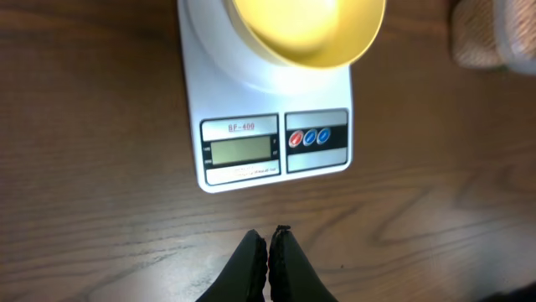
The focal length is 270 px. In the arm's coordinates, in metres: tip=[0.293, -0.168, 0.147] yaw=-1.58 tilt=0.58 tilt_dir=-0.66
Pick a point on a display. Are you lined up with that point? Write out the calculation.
Display: at (246, 149)
Spot straight below the gripper: (206, 189)
Error right in the picture ≈ 0.034 m
Error up in the picture ≈ 0.034 m
Picture right, in the arm's axes = (cos(yaw), sin(yaw)) = (cos(-1.58), sin(-1.58)) = (-0.009, -1.000)
Picture up, in the arm's axes = (-sin(yaw), cos(yaw)) = (1.000, -0.009)
Move = error right × picture right + error up × picture up = 0.034 × (-0.009, -1.000) + 0.034 × (1.000, -0.009) = (0.034, -0.034) m
Goal = tip + move = (0.293, -0.168) + (0.034, -0.034) = (0.327, -0.202) m
Length of the move = √(0.034² + (-0.034)²) = 0.048 m
Lined up (within 0.02 m)? 0.048 ≥ 0.02, so no
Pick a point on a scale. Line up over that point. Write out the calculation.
Scale: at (272, 109)
Spot straight below the gripper: (206, 189)
Error right in the picture ≈ 0.054 m
Error up in the picture ≈ 0.070 m
Picture right, in the arm's axes = (cos(yaw), sin(yaw)) = (cos(-1.58), sin(-1.58)) = (-0.009, -1.000)
Picture up, in the arm's axes = (-sin(yaw), cos(yaw)) = (1.000, -0.009)
Move = error right × picture right + error up × picture up = 0.054 × (-0.009, -1.000) + 0.070 × (1.000, -0.009) = (0.070, -0.055) m
Goal = tip + move = (0.293, -0.168) + (0.070, -0.055) = (0.363, -0.223) m
Length of the move = √(0.070² + (-0.055)²) = 0.089 m
Lined up before moving (within 0.02 m)? 0.089 ≥ 0.02, so no
